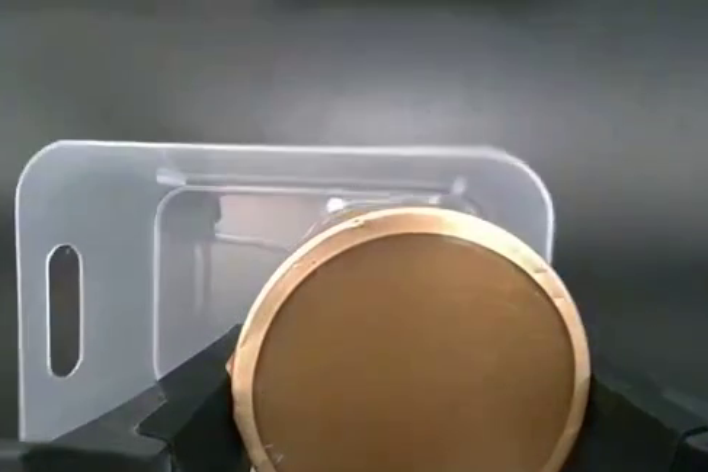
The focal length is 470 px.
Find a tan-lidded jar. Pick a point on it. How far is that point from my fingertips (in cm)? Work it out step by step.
Where the fingertips would meet: pixel (394, 345), depth ~ 10.9 cm
Tan-lidded jar: pixel (409, 371), depth ~ 8.0 cm
Ahead = object depth - fingertip depth = 8.0 - 10.9 = -2.9 cm
Right of the fingertips ~ 0.0 cm
Down from the fingertips ~ -0.1 cm
Distance = sqrt(ahead**2 + right**2 + down**2) = sqrt((-2.9)**2 + 0.0**2 + (-0.1)**2) = 2.9 cm
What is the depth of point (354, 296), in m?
0.078
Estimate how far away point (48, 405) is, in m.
0.201
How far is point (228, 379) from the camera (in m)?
0.080
